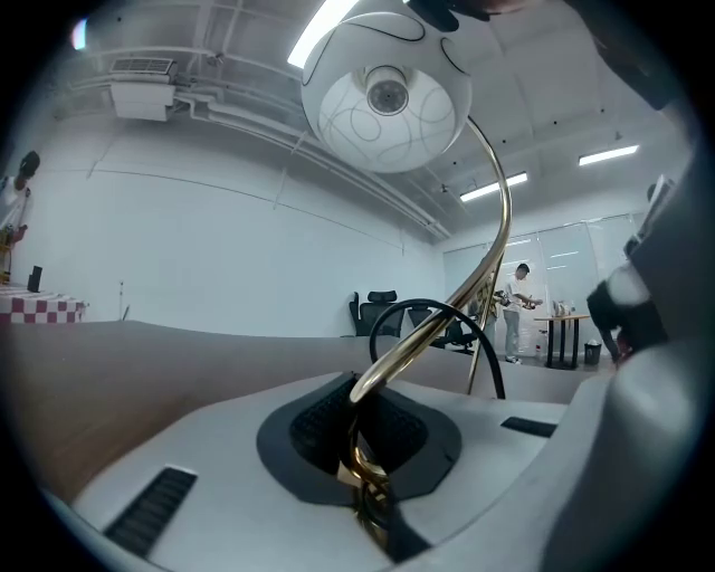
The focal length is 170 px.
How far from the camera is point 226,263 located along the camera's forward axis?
1.458 meters

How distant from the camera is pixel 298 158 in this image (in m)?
2.032

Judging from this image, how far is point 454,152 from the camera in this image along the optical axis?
232.7 centimetres

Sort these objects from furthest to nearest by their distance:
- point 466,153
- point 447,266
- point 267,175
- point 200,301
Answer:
point 447,266 → point 466,153 → point 267,175 → point 200,301

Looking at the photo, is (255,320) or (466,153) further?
(466,153)

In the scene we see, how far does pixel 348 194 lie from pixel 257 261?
175.7cm

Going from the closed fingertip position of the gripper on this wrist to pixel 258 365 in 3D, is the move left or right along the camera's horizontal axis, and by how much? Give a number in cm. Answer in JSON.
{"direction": "left", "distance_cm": 21.4}

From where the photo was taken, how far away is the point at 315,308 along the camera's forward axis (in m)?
2.018

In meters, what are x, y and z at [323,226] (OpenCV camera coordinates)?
(-0.451, -0.814, 2.194)

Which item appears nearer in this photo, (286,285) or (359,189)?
(286,285)

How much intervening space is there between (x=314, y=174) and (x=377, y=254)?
61.91 inches

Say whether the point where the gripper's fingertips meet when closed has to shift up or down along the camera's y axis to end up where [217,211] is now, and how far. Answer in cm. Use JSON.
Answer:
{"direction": "up", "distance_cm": 84.4}

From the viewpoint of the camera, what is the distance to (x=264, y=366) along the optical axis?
30.8cm

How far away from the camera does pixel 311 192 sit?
212.0 cm

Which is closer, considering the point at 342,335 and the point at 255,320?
the point at 255,320

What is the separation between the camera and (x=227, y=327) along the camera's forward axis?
1420 mm

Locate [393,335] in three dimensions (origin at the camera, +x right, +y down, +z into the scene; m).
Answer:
(0.381, 0.512, 1.671)

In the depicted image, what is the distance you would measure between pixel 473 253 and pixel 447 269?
708mm

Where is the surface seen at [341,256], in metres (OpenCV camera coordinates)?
(-0.215, -0.415, 2.325)

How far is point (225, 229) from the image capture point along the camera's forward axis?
4.776 ft

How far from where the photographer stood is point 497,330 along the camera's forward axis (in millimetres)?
2802

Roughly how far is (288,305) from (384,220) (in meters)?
2.262

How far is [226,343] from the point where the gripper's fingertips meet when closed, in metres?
0.519

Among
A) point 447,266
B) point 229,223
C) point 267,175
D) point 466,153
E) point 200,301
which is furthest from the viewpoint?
point 447,266

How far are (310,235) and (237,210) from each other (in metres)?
0.905

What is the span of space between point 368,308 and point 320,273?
0.754 metres

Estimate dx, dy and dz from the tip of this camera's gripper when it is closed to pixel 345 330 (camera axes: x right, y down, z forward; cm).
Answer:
(-15.6, 54.9, 213.7)
